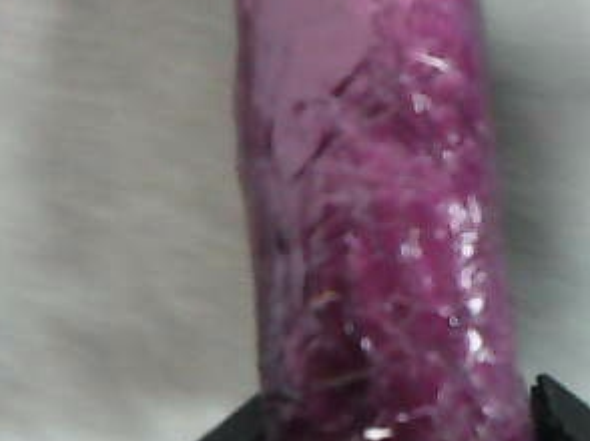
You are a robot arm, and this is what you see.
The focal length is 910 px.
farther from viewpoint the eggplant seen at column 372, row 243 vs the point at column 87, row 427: the point at column 87, row 427
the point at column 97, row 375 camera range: 14.5 cm
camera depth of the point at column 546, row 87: 13.9 cm
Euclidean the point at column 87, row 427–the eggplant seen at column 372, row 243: 7.4 cm
